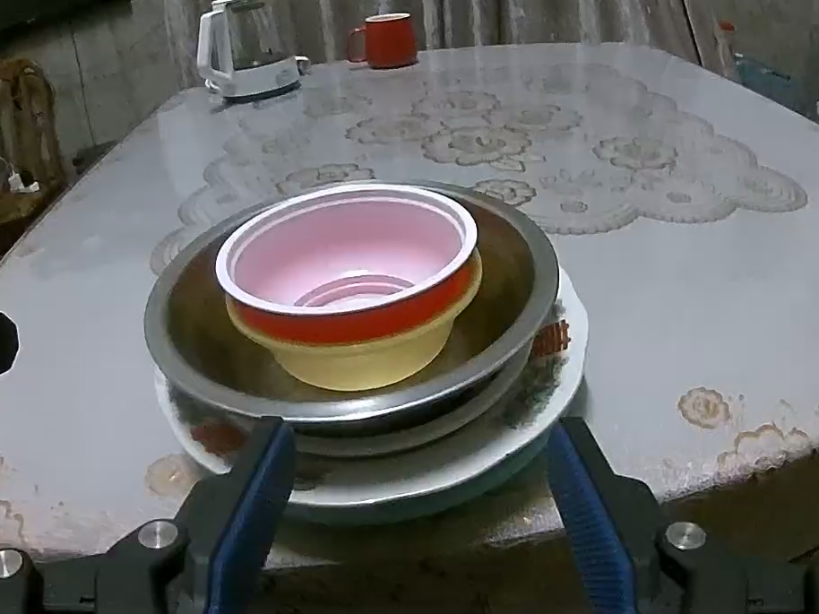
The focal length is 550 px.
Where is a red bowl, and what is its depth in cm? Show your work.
Pixel: (324, 326)
Edge pixels: (248, 326), (463, 293)
Apparent span = sqrt((463 - 248)**2 + (326 - 293)**2) = 218 px
True span ~ 8.5 cm
Depth = focal length * true span / apparent span = 550 * 8.5 / 218 = 21.4 cm
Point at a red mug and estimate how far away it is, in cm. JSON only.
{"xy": [389, 39], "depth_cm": 87.0}
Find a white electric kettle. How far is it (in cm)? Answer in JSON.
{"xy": [245, 39], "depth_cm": 77.6}
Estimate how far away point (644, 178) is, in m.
0.457
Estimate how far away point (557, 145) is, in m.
0.533
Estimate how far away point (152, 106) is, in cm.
205.4
